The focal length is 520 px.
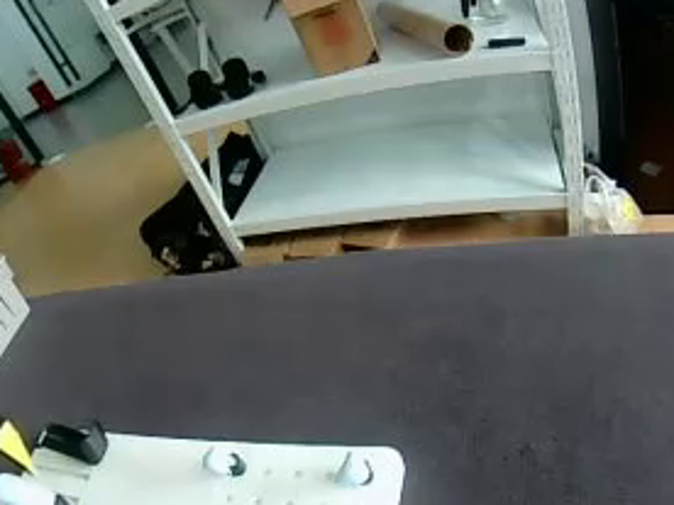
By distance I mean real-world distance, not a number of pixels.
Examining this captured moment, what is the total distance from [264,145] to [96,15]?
928mm

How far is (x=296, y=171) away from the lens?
1.904 meters

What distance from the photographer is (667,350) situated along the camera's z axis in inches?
10.84

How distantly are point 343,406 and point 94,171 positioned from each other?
3.408 metres

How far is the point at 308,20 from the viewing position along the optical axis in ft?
4.088

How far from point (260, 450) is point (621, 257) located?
293 mm

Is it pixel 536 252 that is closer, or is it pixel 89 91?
pixel 536 252

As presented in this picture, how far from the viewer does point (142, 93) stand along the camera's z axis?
1439 mm

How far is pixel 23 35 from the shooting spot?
334.7 centimetres

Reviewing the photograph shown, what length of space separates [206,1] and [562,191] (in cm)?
131.4

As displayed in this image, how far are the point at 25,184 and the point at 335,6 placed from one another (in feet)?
11.887

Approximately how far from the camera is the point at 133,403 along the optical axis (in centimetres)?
37.2

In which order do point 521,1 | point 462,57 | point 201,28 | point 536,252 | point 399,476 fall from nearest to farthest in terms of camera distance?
point 399,476
point 536,252
point 462,57
point 521,1
point 201,28

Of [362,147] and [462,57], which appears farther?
[362,147]

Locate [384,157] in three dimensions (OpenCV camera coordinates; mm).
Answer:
(169, -337, 1794)

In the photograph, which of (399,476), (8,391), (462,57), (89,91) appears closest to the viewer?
(399,476)

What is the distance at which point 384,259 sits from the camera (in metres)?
0.418

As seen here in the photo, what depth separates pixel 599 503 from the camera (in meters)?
0.218

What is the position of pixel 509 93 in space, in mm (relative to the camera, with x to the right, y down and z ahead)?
(608, -578, 1704)

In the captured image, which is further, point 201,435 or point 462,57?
point 462,57

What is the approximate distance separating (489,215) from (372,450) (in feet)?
4.707

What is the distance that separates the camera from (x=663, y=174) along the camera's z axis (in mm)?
1351

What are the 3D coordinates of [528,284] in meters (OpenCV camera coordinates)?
(0.137, 0.018, 0.352)
